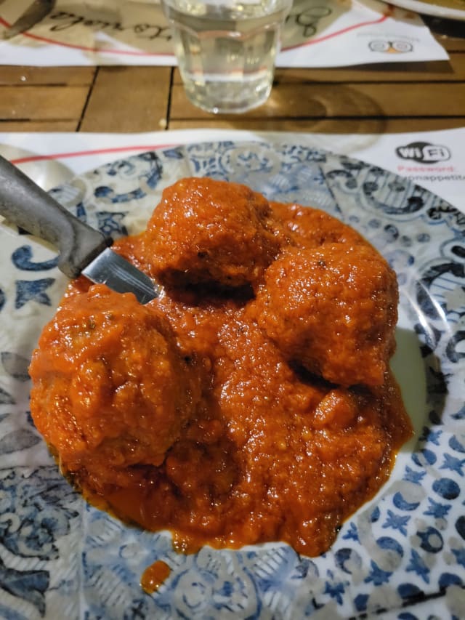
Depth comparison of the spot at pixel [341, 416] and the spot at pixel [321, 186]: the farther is the spot at pixel [321, 186].
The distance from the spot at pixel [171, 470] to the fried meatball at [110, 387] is 4 cm.
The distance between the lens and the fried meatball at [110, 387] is 25 cm.
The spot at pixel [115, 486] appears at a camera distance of 26 cm.
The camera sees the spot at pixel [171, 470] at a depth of 26 cm.
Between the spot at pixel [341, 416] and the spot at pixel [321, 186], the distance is 11 cm.
